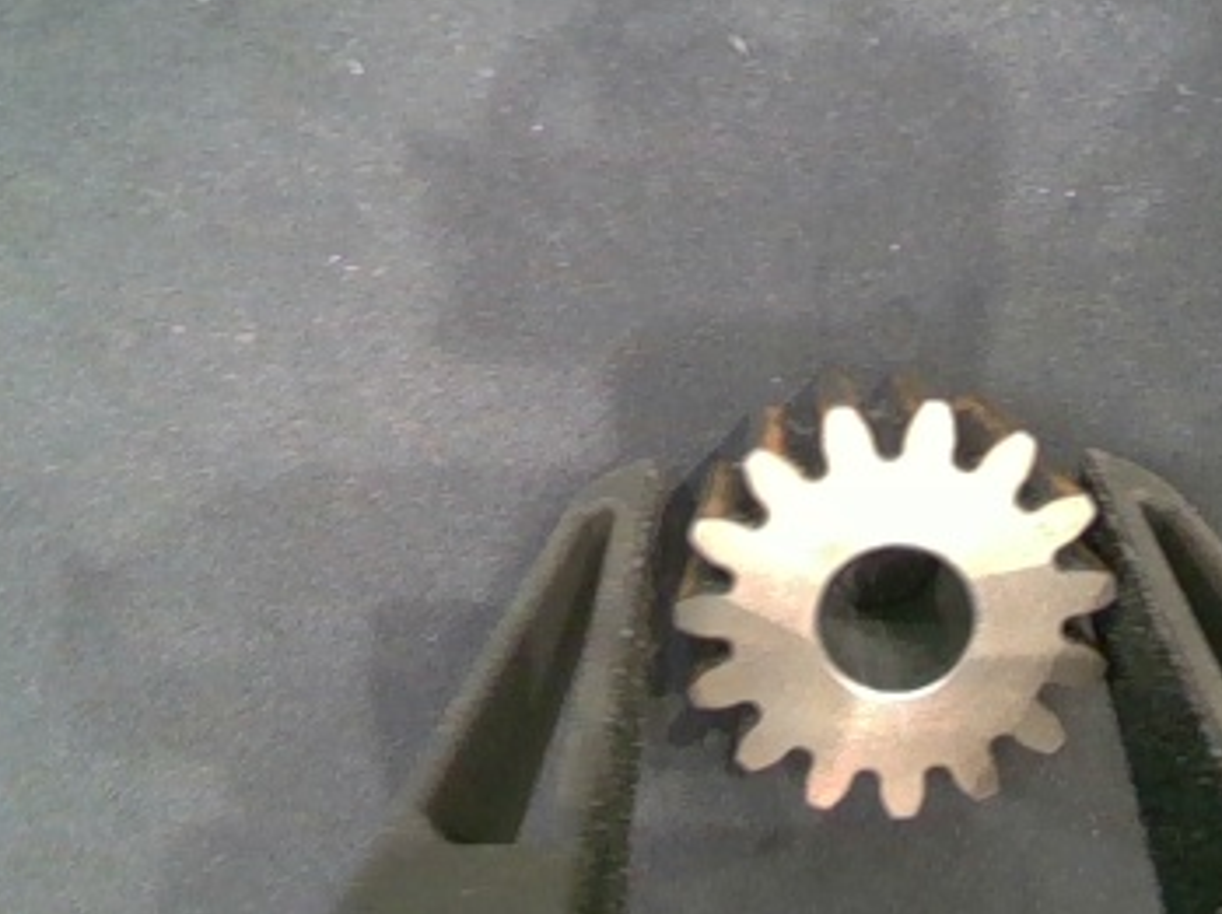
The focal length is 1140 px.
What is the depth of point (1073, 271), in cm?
12.1
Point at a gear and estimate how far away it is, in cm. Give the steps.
Pixel: (908, 681)
Endpoints: (872, 771), (920, 400)
Apparent span = √((920 - 872)² + (771 - 400)²) = 374 px
Actual span ≈ 3.7 cm
Distance from the camera = focal length · actual span / apparent span = 1140 · 3.7 / 374 = 11.3 cm
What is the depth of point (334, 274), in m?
0.12
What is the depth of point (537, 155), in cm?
11.8
